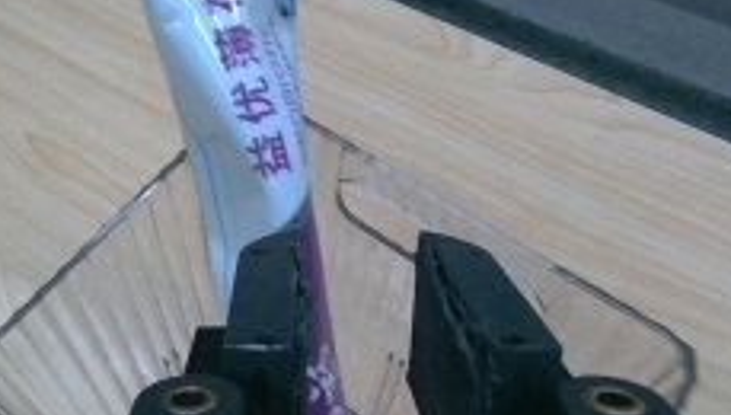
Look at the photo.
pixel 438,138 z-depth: 32.1 centimetres
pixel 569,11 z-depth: 138.7 centimetres
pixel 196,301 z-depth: 18.0 centimetres
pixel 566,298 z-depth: 14.2 centimetres
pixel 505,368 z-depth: 7.4 centimetres
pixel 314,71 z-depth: 34.3 centimetres
